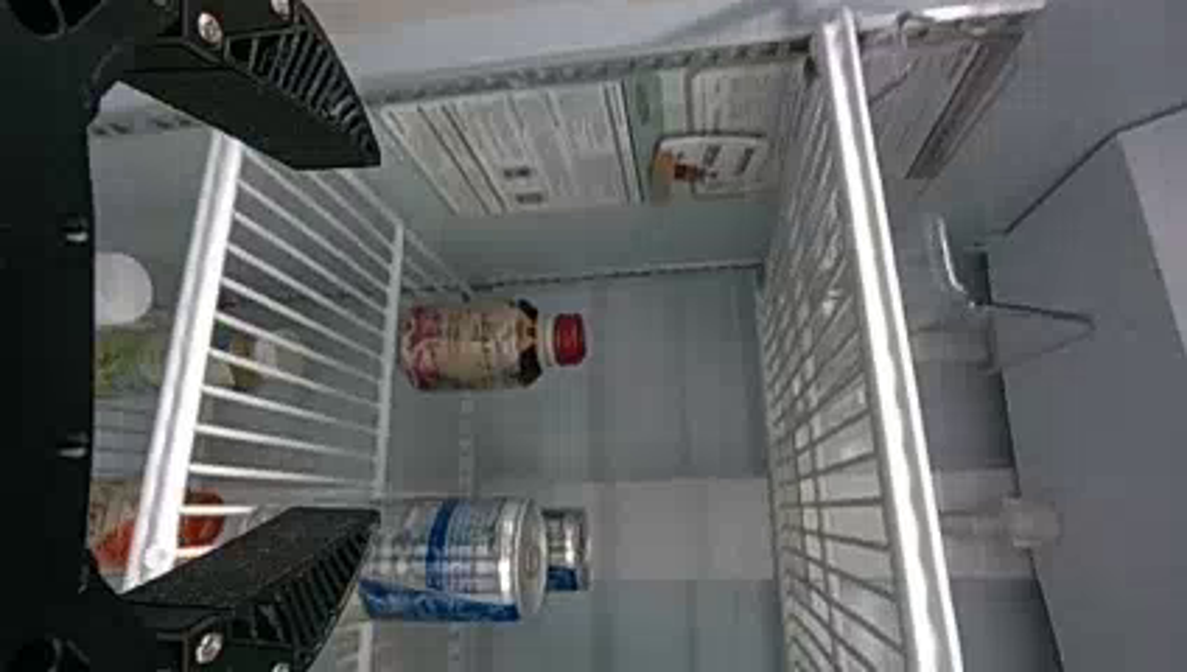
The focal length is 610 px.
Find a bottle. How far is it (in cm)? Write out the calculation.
Location: (477, 345)
Opposite edges: (398, 349), (585, 339)
Apparent size = √((585 − 398)² + (349 − 339)²) = 187 px
Actual size ≈ 13.3 cm
Depth = focal length × actual size / apparent size = 610 × 13.3 / 187 = 43.4 cm
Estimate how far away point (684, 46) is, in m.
0.299
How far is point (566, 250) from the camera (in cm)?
52.6
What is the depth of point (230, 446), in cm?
61.6
